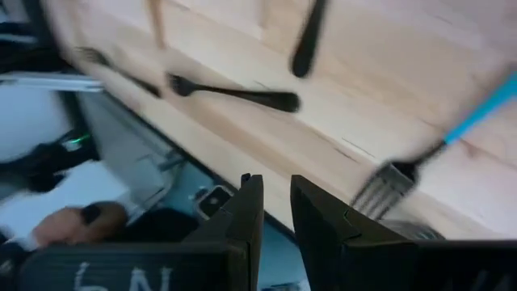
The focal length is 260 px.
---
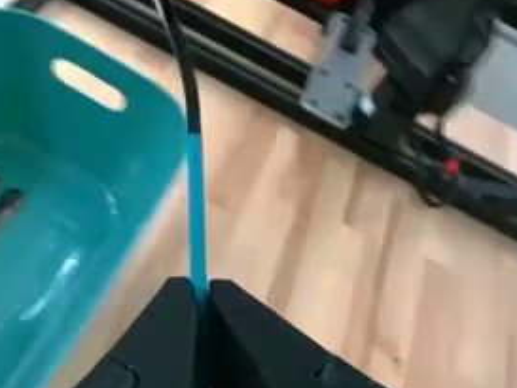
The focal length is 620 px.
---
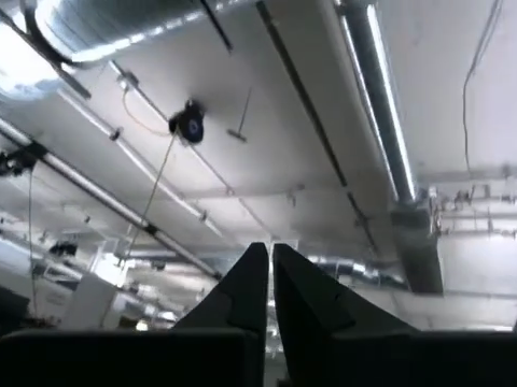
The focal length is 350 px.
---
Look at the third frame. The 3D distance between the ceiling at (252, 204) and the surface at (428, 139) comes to 156.1 cm.
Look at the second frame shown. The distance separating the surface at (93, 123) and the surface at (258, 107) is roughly 22.5 cm.
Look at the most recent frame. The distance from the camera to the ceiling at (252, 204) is 327.1 cm.
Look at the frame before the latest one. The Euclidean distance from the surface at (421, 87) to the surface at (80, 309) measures 37.3 cm.
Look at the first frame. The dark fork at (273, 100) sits 21.6 cm from the camera.
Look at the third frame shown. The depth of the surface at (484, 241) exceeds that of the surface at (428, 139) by 65.2 cm.
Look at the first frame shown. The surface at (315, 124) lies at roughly 20.5 cm from the camera.
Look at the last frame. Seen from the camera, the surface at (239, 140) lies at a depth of 257.6 cm.
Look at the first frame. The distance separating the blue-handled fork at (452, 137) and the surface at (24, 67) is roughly 61.0 cm.
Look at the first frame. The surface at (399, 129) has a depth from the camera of 16.6 cm.
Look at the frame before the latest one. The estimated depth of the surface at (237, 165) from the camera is 58.6 cm.
